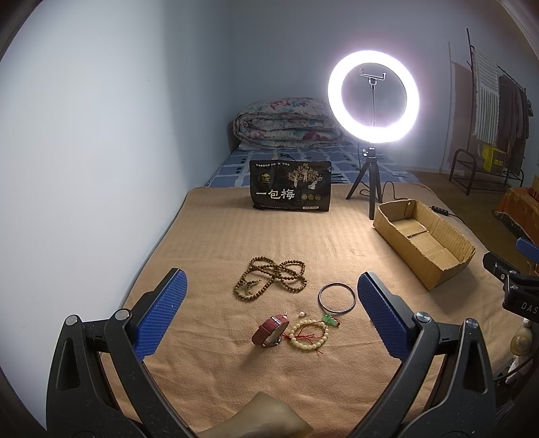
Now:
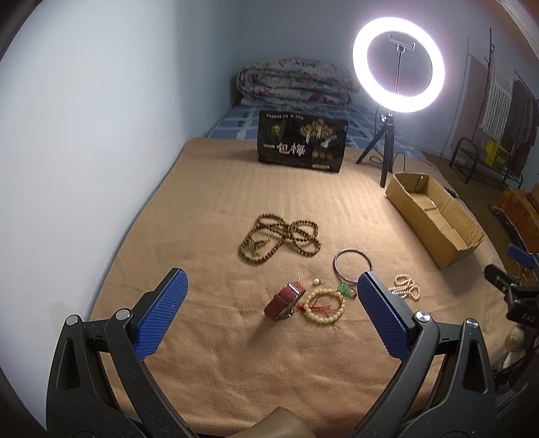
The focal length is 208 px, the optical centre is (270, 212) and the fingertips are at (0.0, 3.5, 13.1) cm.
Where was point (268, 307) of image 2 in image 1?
[255, 335]
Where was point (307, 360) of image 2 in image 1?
[292, 381]
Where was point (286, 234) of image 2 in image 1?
[275, 274]
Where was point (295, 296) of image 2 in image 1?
[277, 326]
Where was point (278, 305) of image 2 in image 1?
[262, 333]
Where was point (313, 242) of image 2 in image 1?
[299, 280]
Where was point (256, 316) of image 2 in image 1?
[248, 344]
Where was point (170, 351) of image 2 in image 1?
[174, 372]
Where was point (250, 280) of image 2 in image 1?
[243, 315]
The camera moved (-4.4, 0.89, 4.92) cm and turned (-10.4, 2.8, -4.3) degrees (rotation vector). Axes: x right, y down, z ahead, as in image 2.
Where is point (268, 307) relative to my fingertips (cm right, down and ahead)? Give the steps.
In image 1: (255, 335)
Lens distortion: too large to triangulate
Depth ≈ 23.3 cm
Right of the camera ≈ -0.2 cm
Down from the camera ≈ 11.4 cm
From the fingertips = (right, down, depth) - fingertips = (-0.2, 11.4, 23.3) - (0.0, 3.5, 13.1) = (-0.2, 7.9, 10.2) cm
Between the fingers? no
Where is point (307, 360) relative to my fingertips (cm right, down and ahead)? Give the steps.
In image 1: (292, 381)
Lens distortion: too large to triangulate
Depth ≈ 21.3 cm
Right of the camera ≈ 4.8 cm
Down from the camera ≈ 18.7 cm
From the fingertips = (right, down, depth) - fingertips = (4.8, 18.7, 21.3) - (0.0, 3.5, 13.1) = (4.8, 15.2, 8.2) cm
Between the fingers? no
